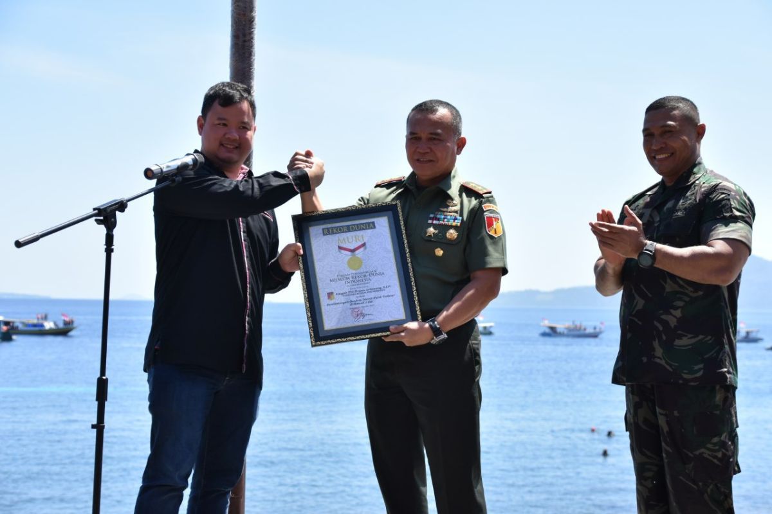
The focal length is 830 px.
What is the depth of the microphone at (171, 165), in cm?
357.2
